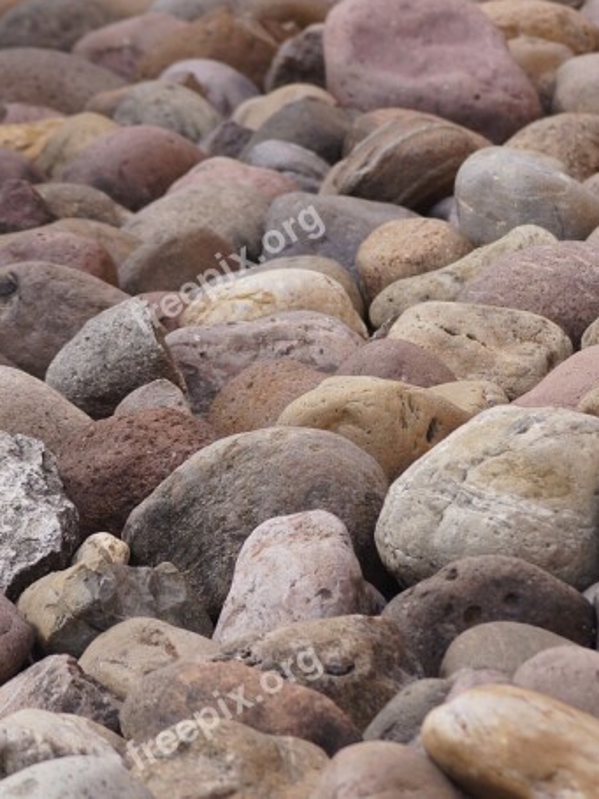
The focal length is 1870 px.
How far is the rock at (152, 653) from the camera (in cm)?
483.6
